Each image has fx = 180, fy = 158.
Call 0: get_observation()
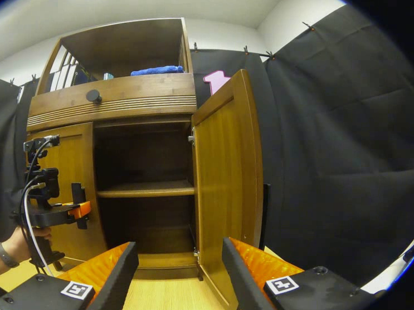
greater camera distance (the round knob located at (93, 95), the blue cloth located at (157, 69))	The blue cloth
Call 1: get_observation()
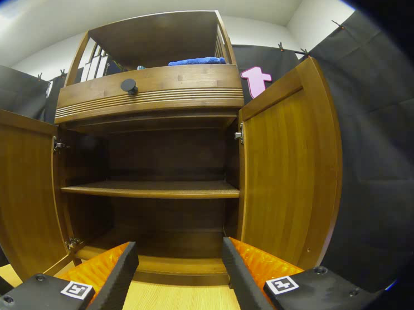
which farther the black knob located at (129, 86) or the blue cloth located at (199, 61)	The blue cloth
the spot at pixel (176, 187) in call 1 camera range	21 inches
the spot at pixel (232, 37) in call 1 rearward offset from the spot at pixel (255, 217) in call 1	30 inches
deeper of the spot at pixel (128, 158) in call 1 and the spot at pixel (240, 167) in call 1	The spot at pixel (128, 158) in call 1
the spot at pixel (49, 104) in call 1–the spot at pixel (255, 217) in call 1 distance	65 inches
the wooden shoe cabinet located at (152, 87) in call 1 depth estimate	17 inches
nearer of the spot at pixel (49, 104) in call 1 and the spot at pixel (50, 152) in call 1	The spot at pixel (50, 152) in call 1
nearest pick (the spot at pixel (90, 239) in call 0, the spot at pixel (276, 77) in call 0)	The spot at pixel (90, 239) in call 0
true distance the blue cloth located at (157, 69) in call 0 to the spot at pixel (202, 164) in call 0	15 inches
